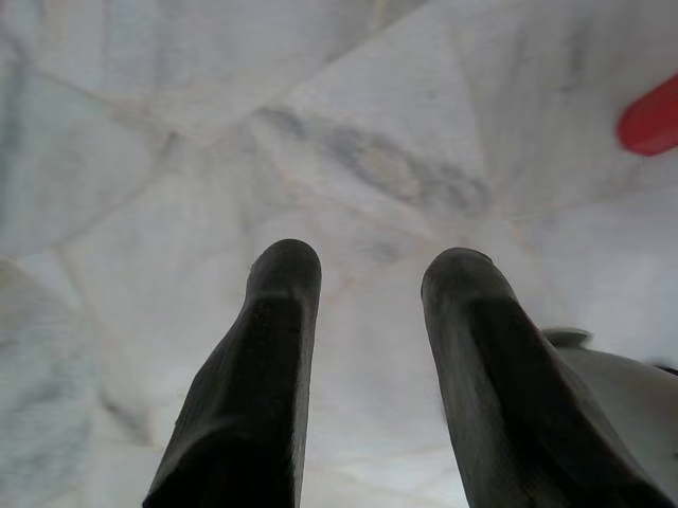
Operator: how far between the marble floor at <350, 159> and pixel <93, 114>
[A] 149.9in
[B] 77.3in
[C] 39.9in
[D] 20.6in
Robot: D
Operator: Which has the larger distance to the camera, pixel <54, 492> or the marble floor at <350, 159>?
[A] pixel <54, 492>
[B] the marble floor at <350, 159>
Robot: A
Operator: How far into the scene is pixel <75, 447>, counting from the camera?
[A] 15.9in
[B] 31.5in
[C] 8.0in
[D] 4.0in
Robot: B
Operator: distance pixel <75, 447> and pixel <417, 441>
[A] 25.1in
[B] 41.9in
Robot: A
Operator: Which is more close to camera, pixel <92, 33> or pixel <397, 476>?
[A] pixel <397, 476>
[B] pixel <92, 33>
Robot: A
Operator: Which one is closer up, pixel <417, 441> or pixel <32, 355>?
[A] pixel <32, 355>
[B] pixel <417, 441>
Robot: B
Operator: i need the depth for pixel <93, 114>
[A] 48.3in
[B] 32.2in
Robot: B
